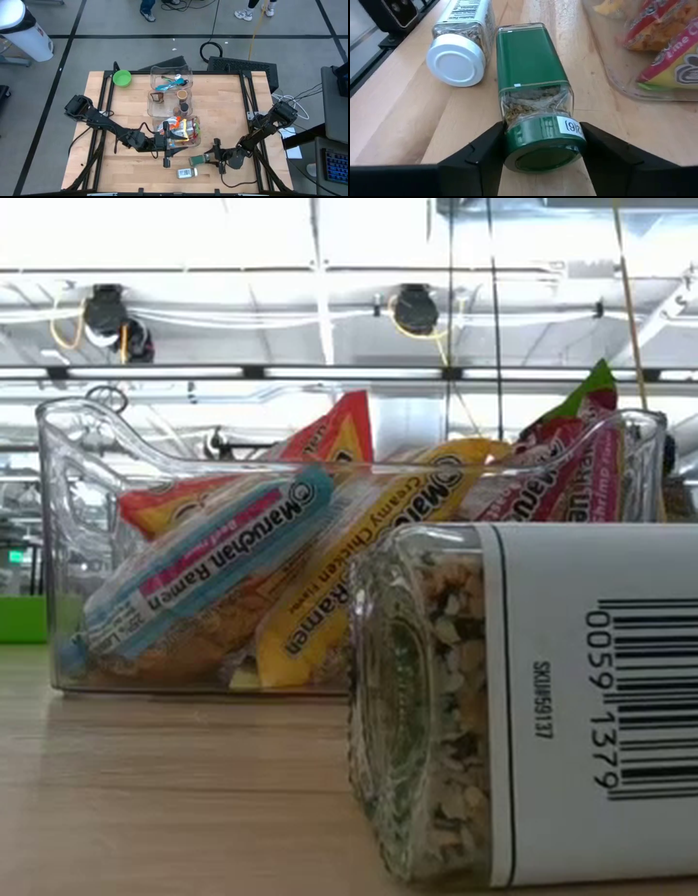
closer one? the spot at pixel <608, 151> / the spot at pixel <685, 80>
the spot at pixel <608, 151>

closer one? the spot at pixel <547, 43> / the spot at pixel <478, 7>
the spot at pixel <547, 43>

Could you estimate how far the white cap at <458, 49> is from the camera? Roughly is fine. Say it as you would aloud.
thirteen centimetres

